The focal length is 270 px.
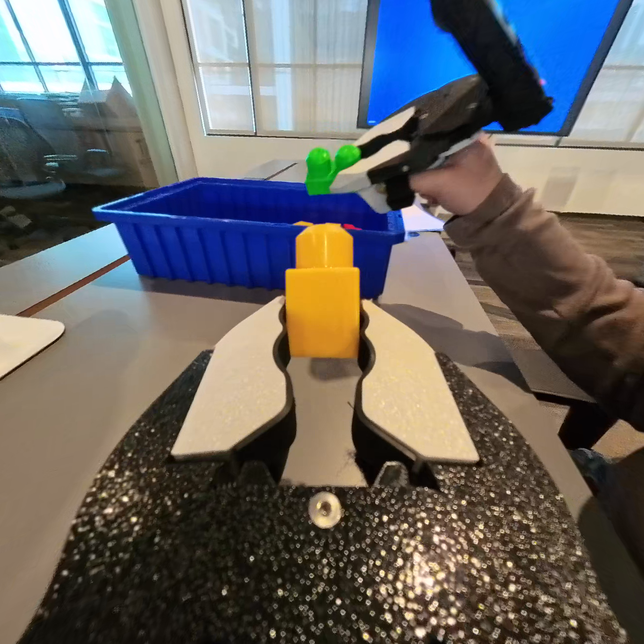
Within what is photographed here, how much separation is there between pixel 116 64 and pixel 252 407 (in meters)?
5.075

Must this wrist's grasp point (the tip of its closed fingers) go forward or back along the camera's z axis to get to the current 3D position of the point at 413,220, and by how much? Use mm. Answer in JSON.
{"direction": "forward", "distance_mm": 551}

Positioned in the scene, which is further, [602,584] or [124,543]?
[602,584]

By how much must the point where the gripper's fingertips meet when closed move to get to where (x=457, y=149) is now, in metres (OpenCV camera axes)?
(0.114, -0.136, 0.083)

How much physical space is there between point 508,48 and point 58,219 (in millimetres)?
3786

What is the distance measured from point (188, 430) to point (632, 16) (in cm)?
486.9

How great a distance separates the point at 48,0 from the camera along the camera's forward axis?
302.1 cm

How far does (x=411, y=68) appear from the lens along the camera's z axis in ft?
6.611

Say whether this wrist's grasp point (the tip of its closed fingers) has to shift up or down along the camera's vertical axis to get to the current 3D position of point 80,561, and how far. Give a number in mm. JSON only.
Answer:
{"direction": "down", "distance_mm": 50}

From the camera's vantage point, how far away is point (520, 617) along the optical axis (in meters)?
0.039

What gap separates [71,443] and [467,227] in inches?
15.65

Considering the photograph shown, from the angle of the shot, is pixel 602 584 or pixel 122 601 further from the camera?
pixel 602 584

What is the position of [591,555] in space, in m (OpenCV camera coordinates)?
(0.164, 0.142, 0.164)

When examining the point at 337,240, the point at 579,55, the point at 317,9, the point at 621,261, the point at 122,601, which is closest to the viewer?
the point at 122,601

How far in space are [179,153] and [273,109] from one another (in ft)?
4.470

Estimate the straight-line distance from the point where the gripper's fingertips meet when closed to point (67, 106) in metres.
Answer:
4.601

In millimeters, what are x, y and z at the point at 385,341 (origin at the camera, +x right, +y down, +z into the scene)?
(23, 7, 99)

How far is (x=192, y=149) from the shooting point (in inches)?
147.48

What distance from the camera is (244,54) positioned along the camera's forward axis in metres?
3.174

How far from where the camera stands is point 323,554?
44 millimetres

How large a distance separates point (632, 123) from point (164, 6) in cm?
533.7

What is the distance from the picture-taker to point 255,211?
57.8 cm

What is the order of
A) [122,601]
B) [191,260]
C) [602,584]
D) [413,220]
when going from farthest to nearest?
[413,220]
[191,260]
[602,584]
[122,601]

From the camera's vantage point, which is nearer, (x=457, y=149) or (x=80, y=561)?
(x=80, y=561)

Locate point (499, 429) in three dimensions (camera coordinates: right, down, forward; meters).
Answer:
(0.045, 0.027, 0.069)

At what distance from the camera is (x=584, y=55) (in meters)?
1.891

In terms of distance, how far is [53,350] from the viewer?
0.293 m
